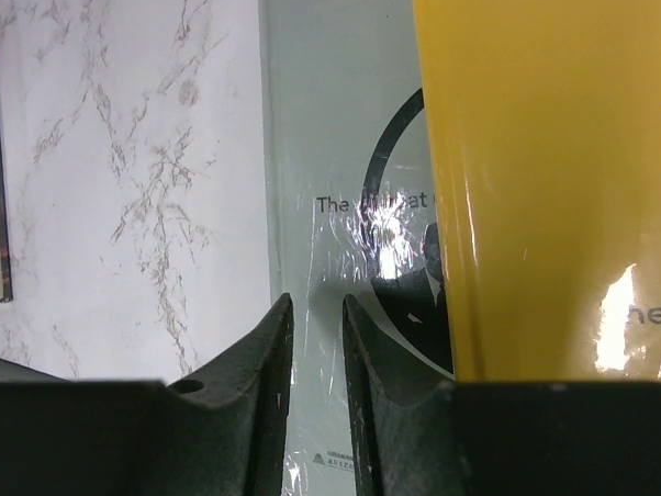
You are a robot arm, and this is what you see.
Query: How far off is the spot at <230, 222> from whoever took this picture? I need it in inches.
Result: Estimated at 8.0 in.
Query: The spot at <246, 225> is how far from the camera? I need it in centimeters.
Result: Looks like 19.8 cm.
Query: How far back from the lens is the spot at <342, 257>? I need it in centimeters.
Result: About 15.4 cm.
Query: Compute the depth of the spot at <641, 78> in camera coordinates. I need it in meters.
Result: It's roughly 0.098 m from the lens.
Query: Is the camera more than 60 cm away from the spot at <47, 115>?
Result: no
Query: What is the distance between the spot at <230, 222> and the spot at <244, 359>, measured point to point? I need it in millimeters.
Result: 121 mm or so.
